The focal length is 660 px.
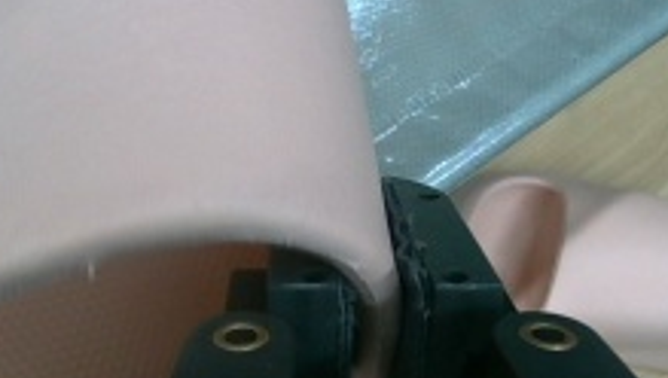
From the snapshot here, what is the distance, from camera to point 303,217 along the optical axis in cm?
8.8

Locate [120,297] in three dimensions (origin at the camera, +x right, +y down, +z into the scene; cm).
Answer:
(-5.2, 2.7, 15.8)

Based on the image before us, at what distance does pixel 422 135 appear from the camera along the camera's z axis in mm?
180

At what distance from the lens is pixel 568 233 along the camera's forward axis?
343mm

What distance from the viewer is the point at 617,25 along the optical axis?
204 mm

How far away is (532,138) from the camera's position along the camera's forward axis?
0.421 metres

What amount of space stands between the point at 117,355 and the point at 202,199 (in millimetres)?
89

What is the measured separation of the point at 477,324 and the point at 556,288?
0.873ft

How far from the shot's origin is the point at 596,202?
0.354 m

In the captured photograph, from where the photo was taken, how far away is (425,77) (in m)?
0.190

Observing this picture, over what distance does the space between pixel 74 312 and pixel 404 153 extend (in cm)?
9.2

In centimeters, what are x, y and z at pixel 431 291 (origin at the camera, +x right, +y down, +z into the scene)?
(1.3, 1.4, 8.7)

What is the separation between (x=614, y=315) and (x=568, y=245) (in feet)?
0.137

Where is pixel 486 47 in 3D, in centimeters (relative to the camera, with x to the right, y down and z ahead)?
(4.3, -4.0, 19.7)

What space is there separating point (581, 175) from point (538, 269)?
0.330ft

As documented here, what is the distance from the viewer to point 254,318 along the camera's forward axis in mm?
83

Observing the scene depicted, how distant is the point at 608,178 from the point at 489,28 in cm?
26.4

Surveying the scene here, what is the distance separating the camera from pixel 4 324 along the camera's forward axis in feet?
0.489
